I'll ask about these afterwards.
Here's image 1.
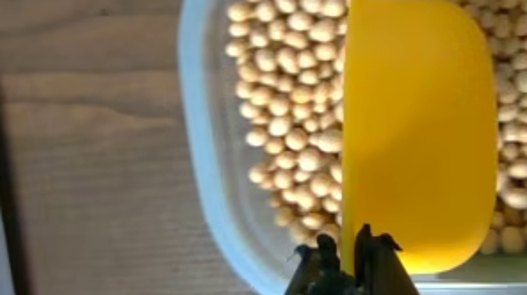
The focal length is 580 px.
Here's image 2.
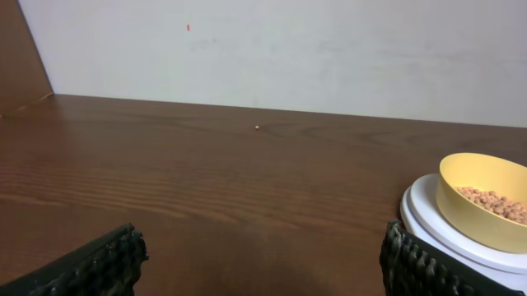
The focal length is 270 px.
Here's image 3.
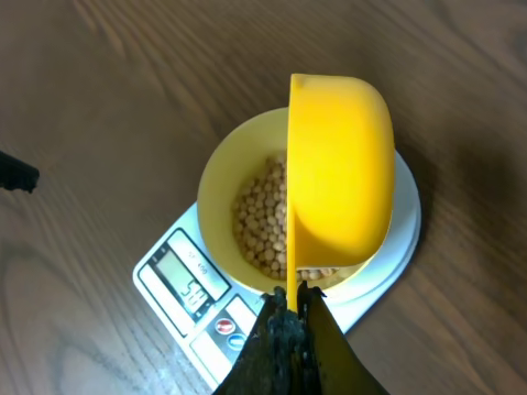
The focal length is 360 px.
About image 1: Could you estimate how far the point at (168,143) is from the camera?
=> approx. 26.0 cm
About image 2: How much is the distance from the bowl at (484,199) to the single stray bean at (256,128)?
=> approx. 36.3 cm
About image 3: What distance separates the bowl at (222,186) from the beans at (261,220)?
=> approx. 3.6 cm
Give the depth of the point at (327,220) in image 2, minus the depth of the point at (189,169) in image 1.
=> 7.0 cm
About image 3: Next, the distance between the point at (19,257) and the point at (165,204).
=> approx. 15.4 cm
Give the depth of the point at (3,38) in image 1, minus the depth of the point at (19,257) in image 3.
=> -6.1 cm
